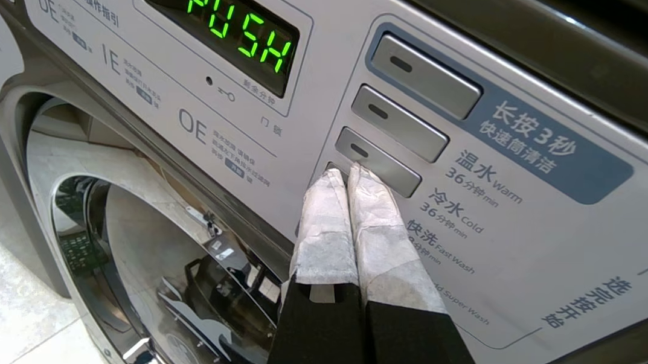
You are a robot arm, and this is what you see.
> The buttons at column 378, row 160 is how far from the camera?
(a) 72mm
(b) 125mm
(b) 125mm
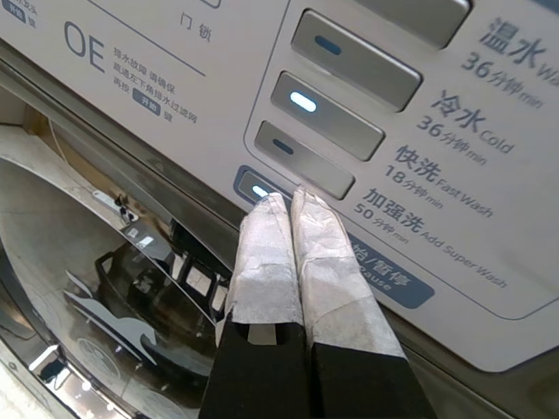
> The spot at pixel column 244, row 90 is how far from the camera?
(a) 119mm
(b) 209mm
(a) 119mm
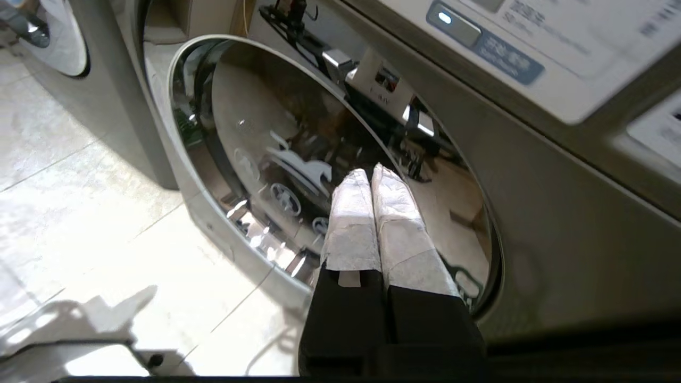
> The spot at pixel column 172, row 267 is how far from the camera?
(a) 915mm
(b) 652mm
(a) 915mm
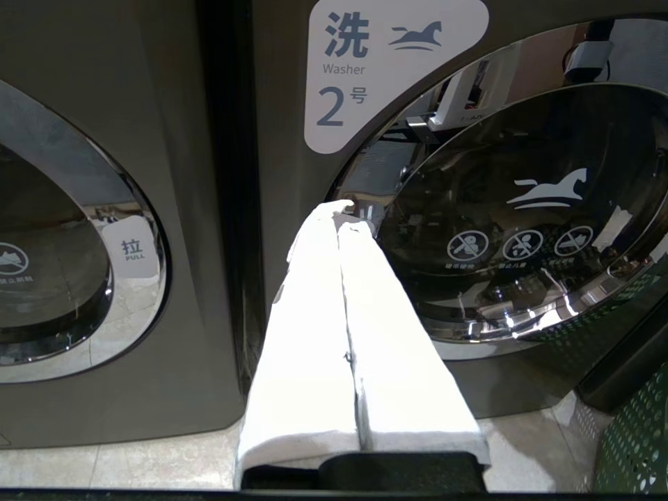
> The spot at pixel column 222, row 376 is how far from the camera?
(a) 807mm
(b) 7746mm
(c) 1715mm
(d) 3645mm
(a) 807mm
